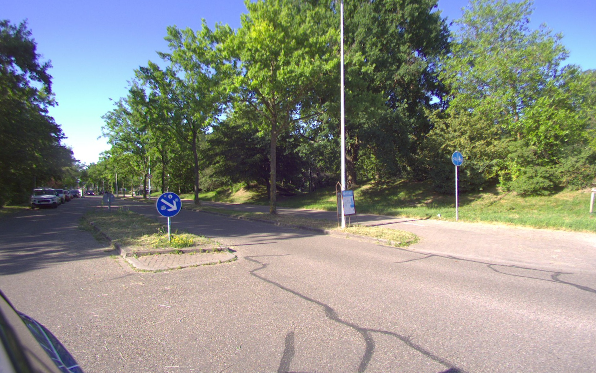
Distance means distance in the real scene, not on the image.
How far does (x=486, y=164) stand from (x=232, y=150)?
19.2 m

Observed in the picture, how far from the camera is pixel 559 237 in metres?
8.54

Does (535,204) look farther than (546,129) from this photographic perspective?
No

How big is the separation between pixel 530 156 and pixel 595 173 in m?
4.63

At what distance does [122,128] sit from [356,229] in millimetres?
42990

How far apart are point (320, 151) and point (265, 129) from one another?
4089 mm

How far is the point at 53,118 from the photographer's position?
27087 mm

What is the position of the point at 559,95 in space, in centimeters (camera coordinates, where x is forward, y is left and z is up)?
(1652, -1418, 465)

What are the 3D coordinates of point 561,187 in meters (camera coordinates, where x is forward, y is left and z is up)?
(16.93, -14.64, -0.12)

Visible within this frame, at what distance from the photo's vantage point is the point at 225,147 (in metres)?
29.8

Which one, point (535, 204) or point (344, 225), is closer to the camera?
point (344, 225)

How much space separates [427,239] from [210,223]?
872cm

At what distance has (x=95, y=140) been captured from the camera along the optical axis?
143 ft

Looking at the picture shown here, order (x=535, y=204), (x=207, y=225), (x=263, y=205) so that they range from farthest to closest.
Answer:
(x=263, y=205)
(x=535, y=204)
(x=207, y=225)

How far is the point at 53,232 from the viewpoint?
10911 mm

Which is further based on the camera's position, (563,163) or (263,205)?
(263,205)

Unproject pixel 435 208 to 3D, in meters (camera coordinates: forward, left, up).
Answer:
(16.36, -7.48, -1.18)

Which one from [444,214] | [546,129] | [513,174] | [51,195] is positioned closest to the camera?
[444,214]

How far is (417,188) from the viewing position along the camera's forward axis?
21936 millimetres

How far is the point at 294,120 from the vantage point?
17606mm

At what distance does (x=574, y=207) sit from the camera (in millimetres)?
14168

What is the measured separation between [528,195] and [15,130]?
104ft

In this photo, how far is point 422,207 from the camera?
16.8 metres
